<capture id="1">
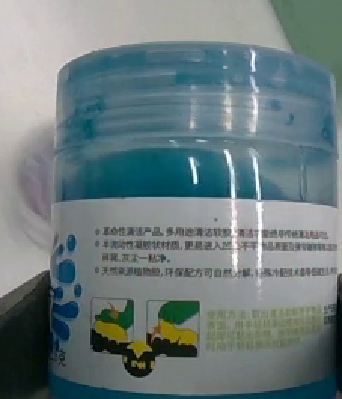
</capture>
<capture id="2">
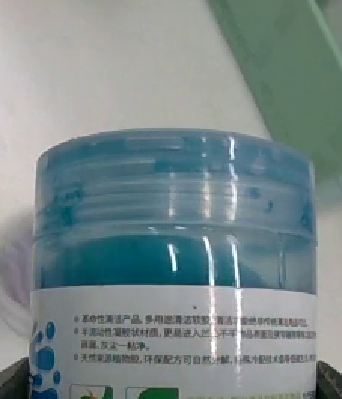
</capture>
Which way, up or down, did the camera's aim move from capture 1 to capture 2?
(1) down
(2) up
2
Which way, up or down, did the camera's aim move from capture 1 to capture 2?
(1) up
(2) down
1
